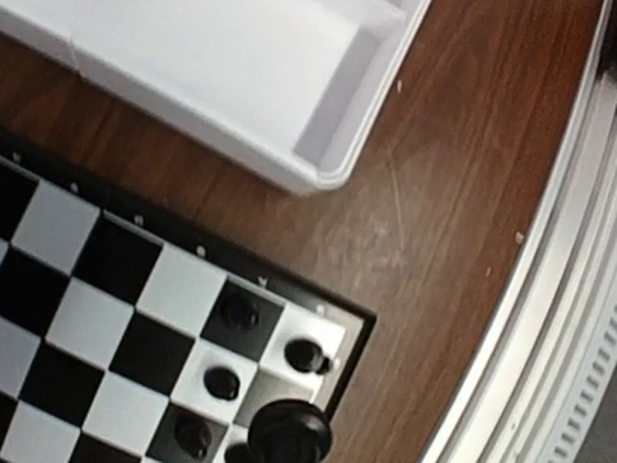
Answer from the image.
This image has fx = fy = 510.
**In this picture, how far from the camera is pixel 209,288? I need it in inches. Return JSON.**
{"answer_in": 8.9}

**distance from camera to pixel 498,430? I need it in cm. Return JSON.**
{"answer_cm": 29.0}

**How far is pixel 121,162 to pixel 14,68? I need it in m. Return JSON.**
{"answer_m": 0.076}

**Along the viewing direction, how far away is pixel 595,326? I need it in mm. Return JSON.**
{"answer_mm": 317}

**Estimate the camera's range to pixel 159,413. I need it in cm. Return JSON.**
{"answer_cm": 21.4}

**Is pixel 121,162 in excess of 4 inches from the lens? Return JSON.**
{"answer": true}

